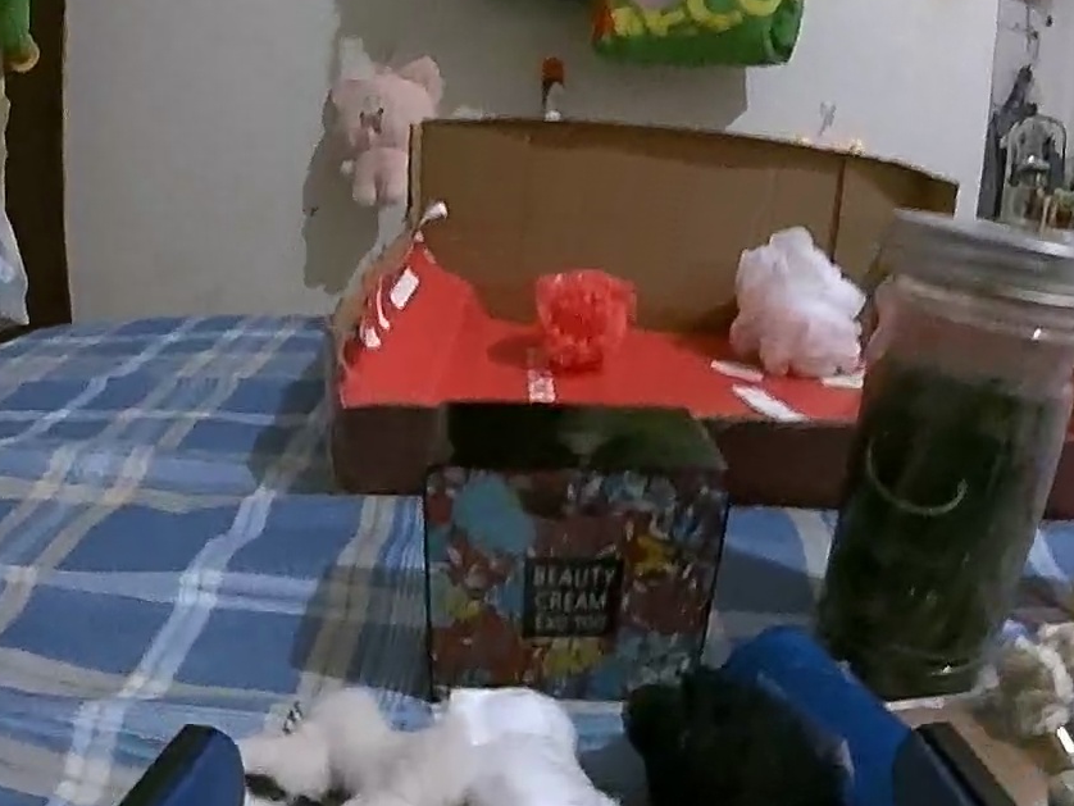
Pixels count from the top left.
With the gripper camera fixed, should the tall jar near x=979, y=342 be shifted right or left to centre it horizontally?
Left

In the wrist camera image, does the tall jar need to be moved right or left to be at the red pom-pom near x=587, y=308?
Left

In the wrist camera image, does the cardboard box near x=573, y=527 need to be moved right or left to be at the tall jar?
Right

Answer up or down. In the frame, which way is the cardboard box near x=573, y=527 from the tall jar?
Down

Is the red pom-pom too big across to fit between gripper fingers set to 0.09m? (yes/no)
No

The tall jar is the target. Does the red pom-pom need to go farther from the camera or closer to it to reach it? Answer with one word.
Closer

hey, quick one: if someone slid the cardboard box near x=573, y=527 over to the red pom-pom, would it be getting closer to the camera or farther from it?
Farther

